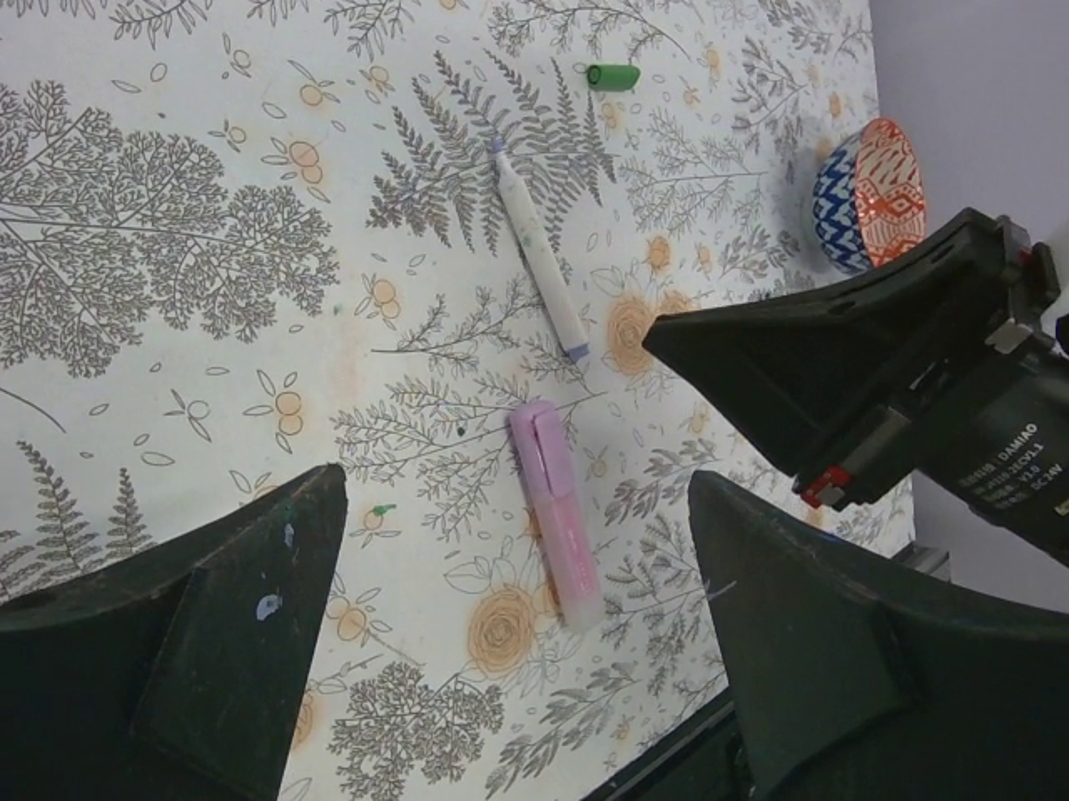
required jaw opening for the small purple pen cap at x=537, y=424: 20 mm
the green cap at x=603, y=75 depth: 343 mm
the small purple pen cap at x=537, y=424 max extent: 118 mm
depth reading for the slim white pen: 316 mm
